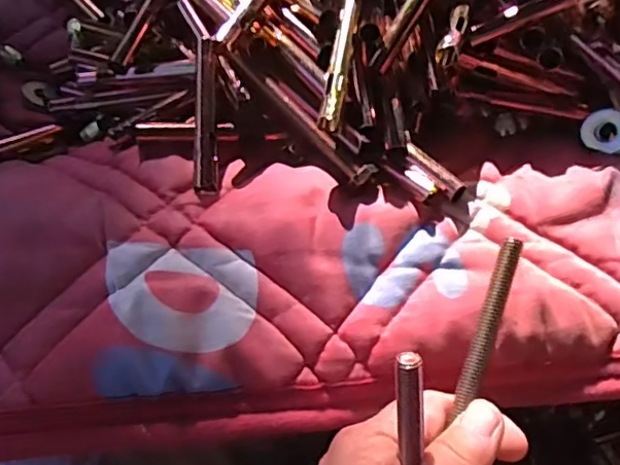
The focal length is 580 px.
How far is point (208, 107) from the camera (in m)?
0.30
